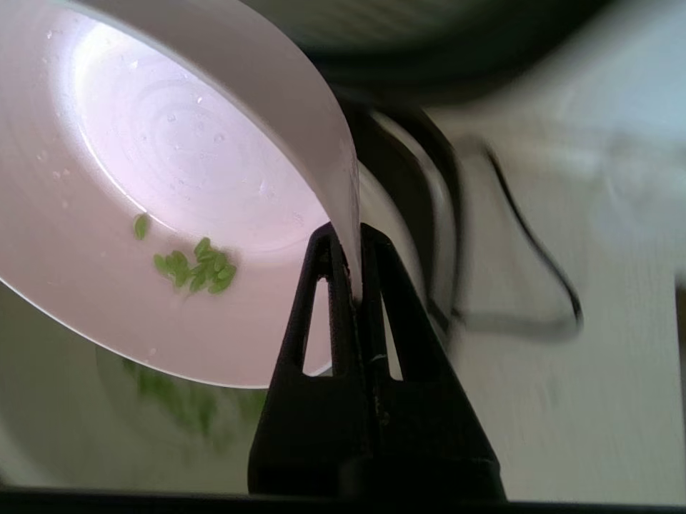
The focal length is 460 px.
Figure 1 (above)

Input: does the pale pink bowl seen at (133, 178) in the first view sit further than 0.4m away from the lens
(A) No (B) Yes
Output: A
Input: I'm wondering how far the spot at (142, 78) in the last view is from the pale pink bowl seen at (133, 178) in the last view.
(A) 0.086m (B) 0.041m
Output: B
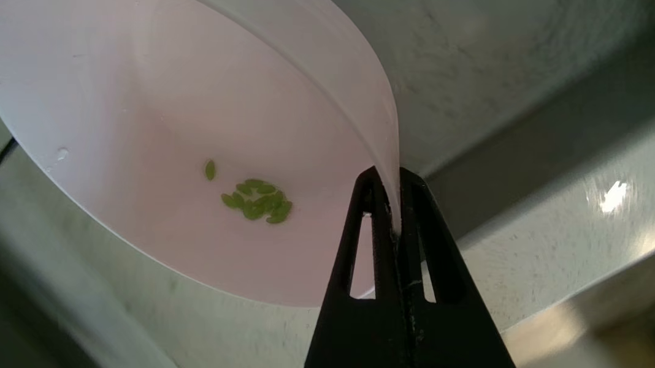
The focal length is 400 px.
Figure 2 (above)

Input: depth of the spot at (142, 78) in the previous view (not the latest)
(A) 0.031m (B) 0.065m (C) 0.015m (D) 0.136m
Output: D
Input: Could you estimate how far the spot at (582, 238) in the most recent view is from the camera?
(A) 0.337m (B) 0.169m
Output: A
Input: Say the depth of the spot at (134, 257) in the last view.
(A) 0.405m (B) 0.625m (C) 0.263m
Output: A
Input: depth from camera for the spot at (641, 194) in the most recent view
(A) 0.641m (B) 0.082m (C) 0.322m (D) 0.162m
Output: C
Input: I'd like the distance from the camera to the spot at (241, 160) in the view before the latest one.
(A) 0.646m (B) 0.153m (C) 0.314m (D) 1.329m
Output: B
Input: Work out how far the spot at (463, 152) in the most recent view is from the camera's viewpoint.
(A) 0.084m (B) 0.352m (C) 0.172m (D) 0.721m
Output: B
